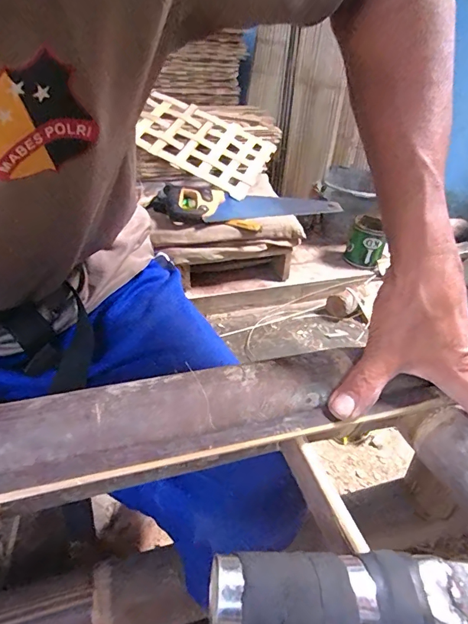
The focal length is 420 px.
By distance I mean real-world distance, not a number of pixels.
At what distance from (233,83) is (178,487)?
3.967 ft

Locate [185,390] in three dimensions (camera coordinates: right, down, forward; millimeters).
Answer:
(-32, 53, 283)

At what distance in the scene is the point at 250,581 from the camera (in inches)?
6.92

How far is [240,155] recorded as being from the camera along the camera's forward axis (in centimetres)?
104.8

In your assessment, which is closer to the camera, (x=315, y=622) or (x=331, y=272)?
(x=315, y=622)

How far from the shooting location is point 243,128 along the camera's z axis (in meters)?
1.106

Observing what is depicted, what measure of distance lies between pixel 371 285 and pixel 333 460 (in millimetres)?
518

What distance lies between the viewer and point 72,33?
17.0cm

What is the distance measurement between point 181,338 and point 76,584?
23.3 cm

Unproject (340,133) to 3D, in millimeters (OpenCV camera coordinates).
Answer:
(324, -544, 1289)

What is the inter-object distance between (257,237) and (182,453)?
72.3 cm

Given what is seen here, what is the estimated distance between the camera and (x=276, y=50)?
124.7 cm

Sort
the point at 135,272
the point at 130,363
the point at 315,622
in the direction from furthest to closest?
1. the point at 135,272
2. the point at 130,363
3. the point at 315,622

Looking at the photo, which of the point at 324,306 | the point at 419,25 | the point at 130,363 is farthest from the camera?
the point at 324,306

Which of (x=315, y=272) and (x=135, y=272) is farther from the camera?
(x=315, y=272)

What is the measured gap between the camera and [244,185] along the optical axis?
39.43 inches

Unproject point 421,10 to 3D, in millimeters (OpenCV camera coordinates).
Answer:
(120, -193, 271)

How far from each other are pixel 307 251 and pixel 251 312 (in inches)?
11.48

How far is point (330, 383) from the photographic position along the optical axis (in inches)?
12.10

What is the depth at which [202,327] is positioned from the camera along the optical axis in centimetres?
43.5

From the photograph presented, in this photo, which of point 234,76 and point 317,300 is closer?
point 317,300

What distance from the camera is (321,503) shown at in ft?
0.826

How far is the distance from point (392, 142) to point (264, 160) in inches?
32.00
